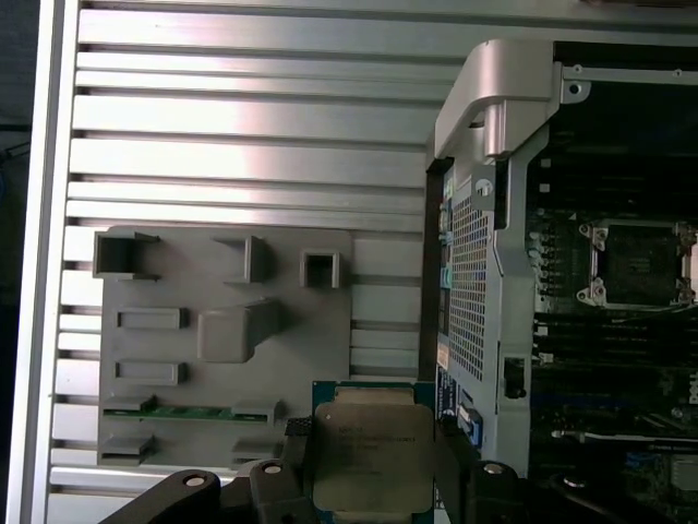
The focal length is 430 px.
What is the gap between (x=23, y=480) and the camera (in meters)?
0.38

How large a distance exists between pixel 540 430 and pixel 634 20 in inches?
14.54

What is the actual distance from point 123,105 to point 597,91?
1.236 feet

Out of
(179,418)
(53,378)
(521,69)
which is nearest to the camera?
(521,69)

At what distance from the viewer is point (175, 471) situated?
0.37m

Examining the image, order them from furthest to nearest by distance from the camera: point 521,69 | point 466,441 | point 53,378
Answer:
point 53,378, point 521,69, point 466,441

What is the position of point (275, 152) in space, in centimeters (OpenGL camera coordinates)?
(-6.4, 10.2, -38.6)

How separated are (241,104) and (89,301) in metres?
0.22

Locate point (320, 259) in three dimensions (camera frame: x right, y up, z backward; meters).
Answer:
(-0.022, 0.006, -0.352)

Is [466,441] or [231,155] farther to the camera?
[231,155]

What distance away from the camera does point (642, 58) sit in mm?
212

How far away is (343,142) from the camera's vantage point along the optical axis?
38.5 cm

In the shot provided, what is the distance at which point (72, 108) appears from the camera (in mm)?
391

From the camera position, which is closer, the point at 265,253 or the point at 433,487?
the point at 433,487

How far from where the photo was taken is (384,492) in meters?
0.15

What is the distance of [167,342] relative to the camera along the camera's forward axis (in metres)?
0.37

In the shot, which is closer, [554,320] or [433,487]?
[433,487]

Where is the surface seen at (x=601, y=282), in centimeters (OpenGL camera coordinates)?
(21.1, -1.3, -35.5)

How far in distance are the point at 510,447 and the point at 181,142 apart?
35.3 cm

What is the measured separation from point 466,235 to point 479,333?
0.07 metres

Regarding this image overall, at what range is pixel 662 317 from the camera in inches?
13.93

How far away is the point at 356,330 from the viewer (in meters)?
0.38

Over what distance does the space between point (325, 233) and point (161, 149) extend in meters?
0.17
